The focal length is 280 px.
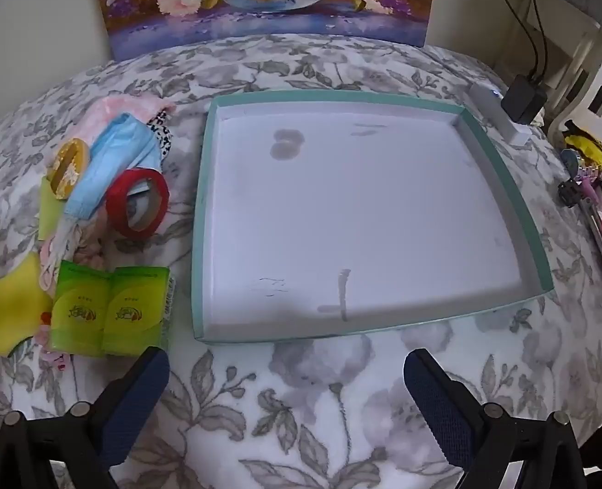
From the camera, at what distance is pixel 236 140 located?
256 millimetres

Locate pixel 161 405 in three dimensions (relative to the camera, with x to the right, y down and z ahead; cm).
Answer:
(-9.3, 10.7, 15.1)

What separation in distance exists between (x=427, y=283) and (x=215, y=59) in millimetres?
412

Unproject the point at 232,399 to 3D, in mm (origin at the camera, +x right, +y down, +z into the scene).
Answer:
(-44, 99, 159)

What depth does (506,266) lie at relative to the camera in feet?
0.69

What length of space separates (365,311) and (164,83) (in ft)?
1.27

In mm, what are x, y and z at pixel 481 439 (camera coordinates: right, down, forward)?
(50, 50, 51)

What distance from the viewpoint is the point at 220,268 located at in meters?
0.20

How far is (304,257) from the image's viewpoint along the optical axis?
0.672ft

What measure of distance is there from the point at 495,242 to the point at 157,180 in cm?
30.0

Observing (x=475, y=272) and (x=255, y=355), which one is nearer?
(x=255, y=355)

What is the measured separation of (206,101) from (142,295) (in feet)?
0.79

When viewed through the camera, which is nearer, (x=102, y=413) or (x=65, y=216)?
(x=102, y=413)

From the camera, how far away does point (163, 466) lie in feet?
0.43

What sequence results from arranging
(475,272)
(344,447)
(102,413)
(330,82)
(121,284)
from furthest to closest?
(330,82)
(475,272)
(121,284)
(344,447)
(102,413)

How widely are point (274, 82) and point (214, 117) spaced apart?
123mm

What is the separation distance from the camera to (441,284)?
200 mm

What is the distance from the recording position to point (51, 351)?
13.3 centimetres

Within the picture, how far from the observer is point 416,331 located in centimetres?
18.5

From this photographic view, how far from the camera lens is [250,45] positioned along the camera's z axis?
0.37m

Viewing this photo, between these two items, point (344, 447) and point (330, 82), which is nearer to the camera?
point (344, 447)

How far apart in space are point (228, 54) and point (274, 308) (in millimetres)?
387

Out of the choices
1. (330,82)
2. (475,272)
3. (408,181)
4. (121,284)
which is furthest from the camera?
(330,82)
